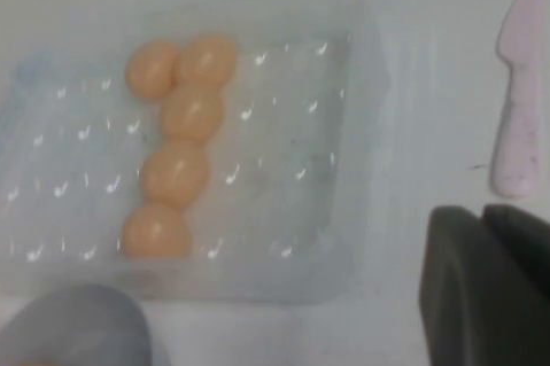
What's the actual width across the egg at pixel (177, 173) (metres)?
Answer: About 0.043 m, judging by the image.
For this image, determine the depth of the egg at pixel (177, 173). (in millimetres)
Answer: 450 mm or so.
